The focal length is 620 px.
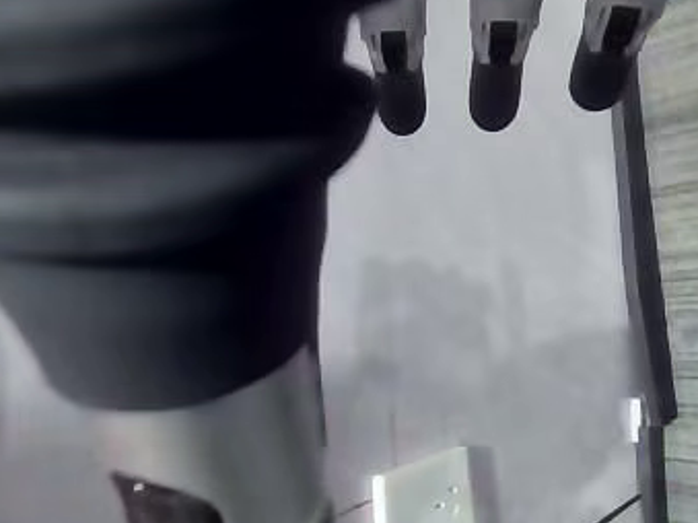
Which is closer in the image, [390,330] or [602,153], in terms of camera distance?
[390,330]

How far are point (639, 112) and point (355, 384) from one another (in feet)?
1.576

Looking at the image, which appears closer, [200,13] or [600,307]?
[200,13]

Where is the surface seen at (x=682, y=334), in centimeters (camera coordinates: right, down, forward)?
(33.8, 7.3, 60.4)

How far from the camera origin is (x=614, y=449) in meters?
0.560

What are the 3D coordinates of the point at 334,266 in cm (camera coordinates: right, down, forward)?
(-0.7, 0.2, 34.0)

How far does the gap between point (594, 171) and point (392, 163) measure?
0.300 m

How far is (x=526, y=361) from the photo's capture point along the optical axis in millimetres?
468

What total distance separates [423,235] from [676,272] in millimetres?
359

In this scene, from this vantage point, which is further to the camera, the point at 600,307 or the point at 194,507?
the point at 600,307

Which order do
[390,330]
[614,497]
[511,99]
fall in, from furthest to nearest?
1. [614,497]
2. [390,330]
3. [511,99]

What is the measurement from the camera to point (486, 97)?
0.536ft

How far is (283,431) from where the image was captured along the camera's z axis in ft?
0.207

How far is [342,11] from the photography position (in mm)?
53

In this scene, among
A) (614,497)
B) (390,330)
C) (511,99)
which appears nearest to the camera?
(511,99)

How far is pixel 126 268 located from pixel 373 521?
325 millimetres

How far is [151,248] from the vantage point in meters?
0.051

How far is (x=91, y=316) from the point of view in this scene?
5.4 cm

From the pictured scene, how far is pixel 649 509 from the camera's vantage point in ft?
1.961

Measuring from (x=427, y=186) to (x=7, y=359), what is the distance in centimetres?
26.0

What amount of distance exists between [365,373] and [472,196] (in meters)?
0.162

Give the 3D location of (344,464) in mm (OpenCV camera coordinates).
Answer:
(-2, 108, 331)

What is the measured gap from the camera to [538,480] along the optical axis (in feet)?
1.519
